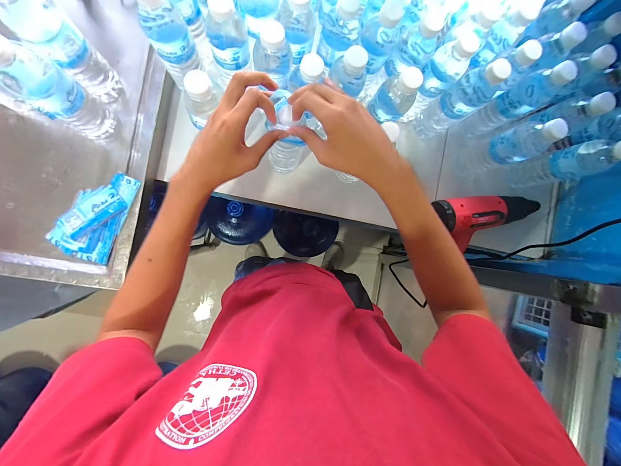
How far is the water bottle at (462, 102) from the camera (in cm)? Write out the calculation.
Opposite edges: (418, 134), (509, 62)
Actual size ≈ 21.8 cm
Size in the image = √((509 − 418)² + (134 − 62)²) = 116 px
Focal length ≈ 270 px
Distance from the camera = focal length × actual size ÷ size in the image = 270 × 21.8 ÷ 116 = 50.7 cm
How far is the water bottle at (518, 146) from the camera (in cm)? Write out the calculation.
Opposite edges: (454, 165), (568, 127)
Actual size ≈ 22.7 cm
Size in the image = √((568 − 454)² + (165 − 127)²) = 120 px
Distance from the camera = focal length × actual size ÷ size in the image = 270 × 22.7 ÷ 120 = 51.1 cm
